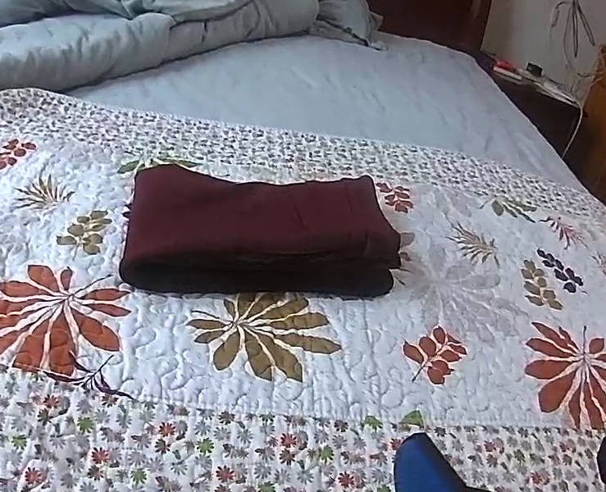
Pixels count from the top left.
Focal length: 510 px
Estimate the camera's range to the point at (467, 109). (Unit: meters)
1.285m
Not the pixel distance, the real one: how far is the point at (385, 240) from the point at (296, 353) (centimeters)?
17.2cm
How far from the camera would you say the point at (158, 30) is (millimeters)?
1090mm
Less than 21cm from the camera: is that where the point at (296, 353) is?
no
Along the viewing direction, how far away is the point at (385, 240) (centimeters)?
56.5cm
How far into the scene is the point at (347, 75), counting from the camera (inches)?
51.2in
